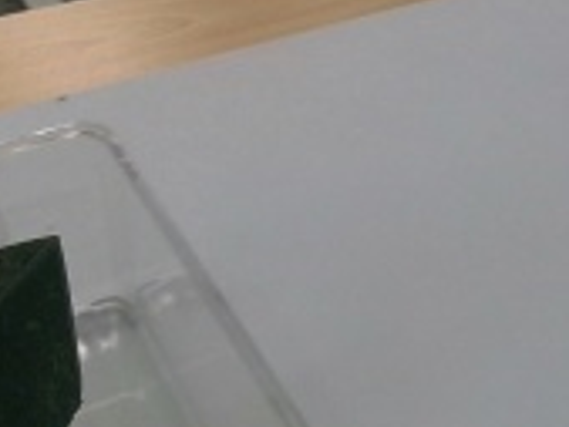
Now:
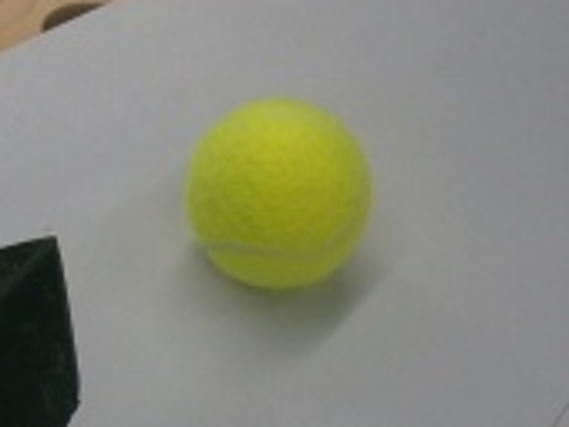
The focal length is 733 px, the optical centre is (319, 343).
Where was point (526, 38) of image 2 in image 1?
out of view
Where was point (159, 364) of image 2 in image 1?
out of view
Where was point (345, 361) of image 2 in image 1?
out of view
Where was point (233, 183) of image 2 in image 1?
out of view
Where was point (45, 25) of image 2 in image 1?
out of view
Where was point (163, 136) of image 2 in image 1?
out of view
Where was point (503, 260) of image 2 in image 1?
out of view
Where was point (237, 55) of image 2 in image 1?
out of view
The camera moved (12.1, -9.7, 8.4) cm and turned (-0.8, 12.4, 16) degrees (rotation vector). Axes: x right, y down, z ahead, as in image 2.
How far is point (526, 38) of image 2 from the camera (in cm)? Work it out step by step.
In image 1: out of view, so can't triangulate
Depth ≈ 41.2 cm
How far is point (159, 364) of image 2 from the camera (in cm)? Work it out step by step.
In image 1: out of view, so can't triangulate
Depth ≈ 25.2 cm
